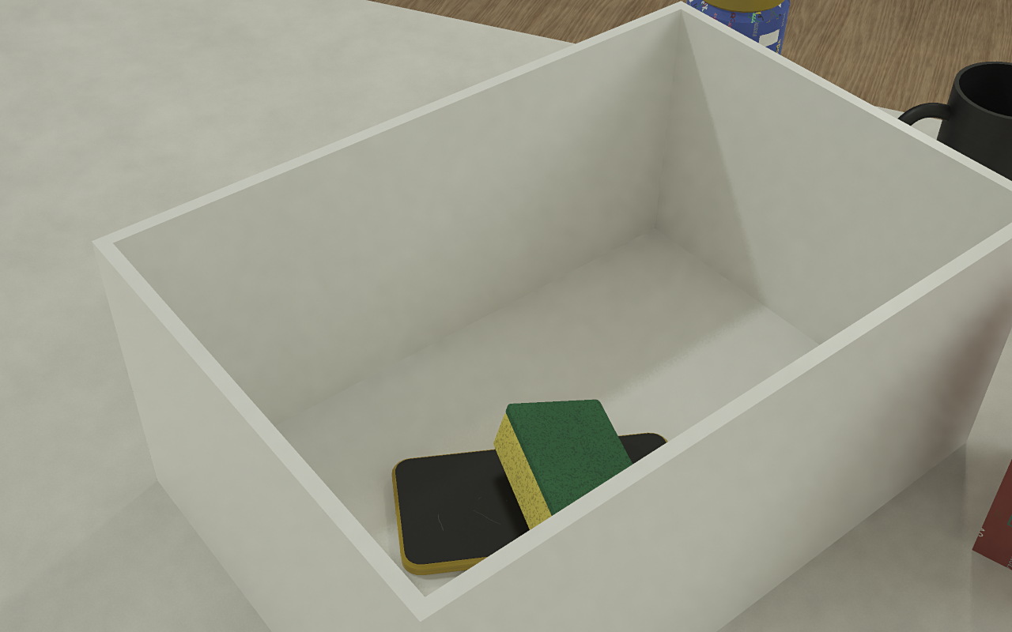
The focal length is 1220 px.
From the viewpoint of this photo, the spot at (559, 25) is 249.3 cm away.
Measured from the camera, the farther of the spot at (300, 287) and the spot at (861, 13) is the spot at (861, 13).
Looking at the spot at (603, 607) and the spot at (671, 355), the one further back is the spot at (671, 355).
